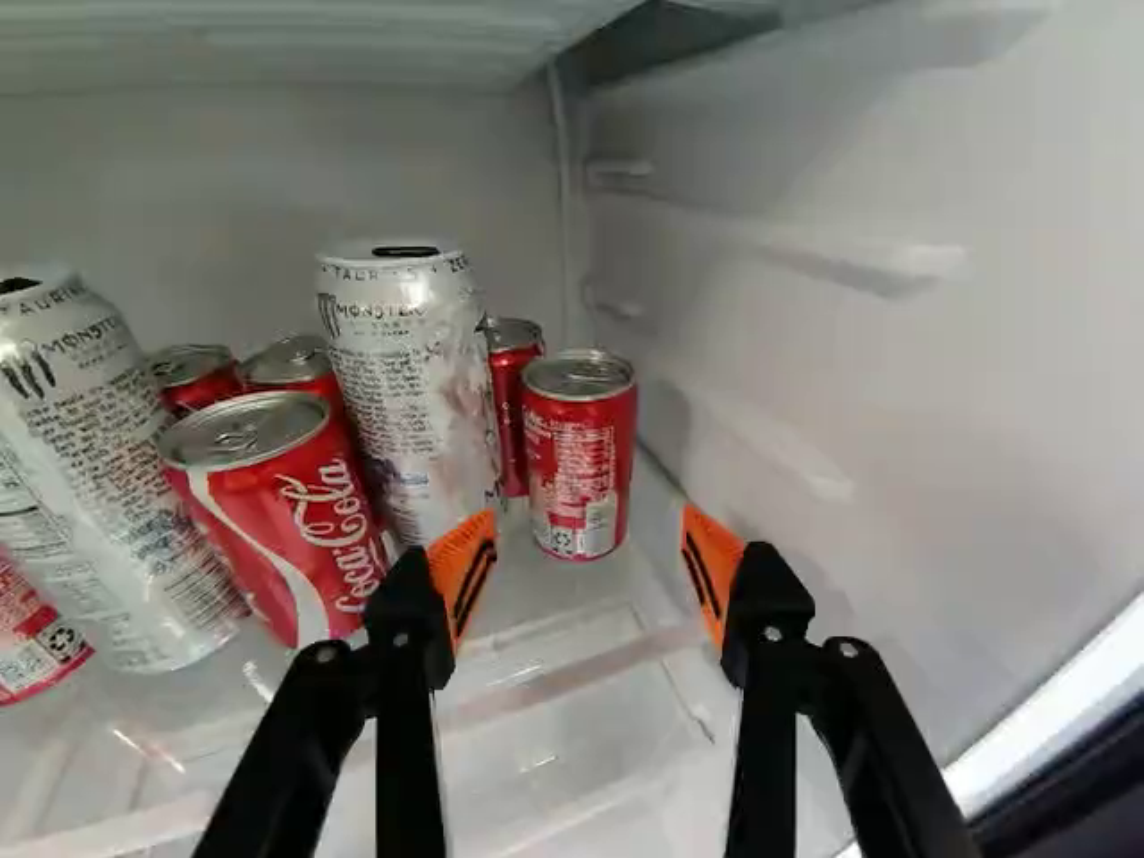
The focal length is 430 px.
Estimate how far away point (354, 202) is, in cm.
29.8
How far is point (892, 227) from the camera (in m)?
0.135
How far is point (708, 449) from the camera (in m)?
0.253
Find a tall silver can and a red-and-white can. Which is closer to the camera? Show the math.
Tall silver can: at (399, 302), depth ≈ 15.8 cm
Red-and-white can: at (578, 388), depth ≈ 19.4 cm
Depths: 15.8 < 19.4
Closer to the camera: tall silver can
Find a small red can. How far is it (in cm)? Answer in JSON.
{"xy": [197, 376], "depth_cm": 17.4}
